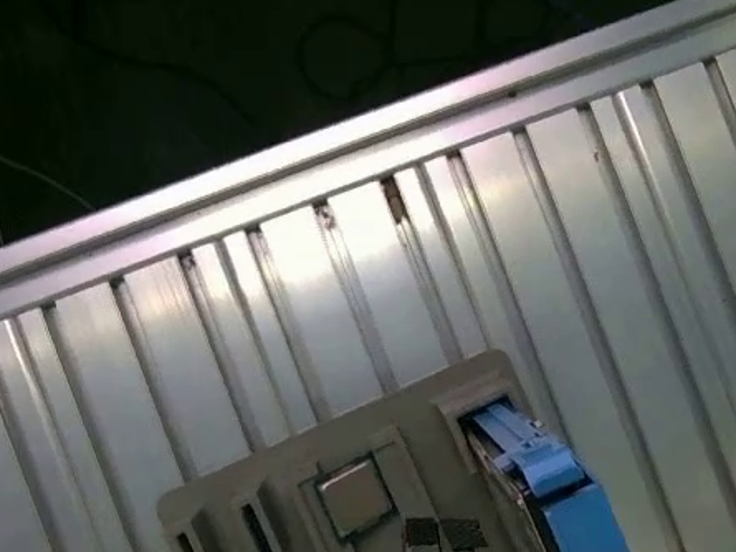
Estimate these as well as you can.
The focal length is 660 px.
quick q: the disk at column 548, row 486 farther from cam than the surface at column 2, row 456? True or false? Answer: false
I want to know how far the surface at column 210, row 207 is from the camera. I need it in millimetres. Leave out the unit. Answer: 377
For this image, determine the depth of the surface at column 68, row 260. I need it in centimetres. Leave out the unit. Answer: 36.9
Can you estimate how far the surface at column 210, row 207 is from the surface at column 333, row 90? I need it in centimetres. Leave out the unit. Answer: 90.5
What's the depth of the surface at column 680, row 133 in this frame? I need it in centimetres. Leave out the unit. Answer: 37.2
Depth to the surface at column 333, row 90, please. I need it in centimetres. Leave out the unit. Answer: 122.9
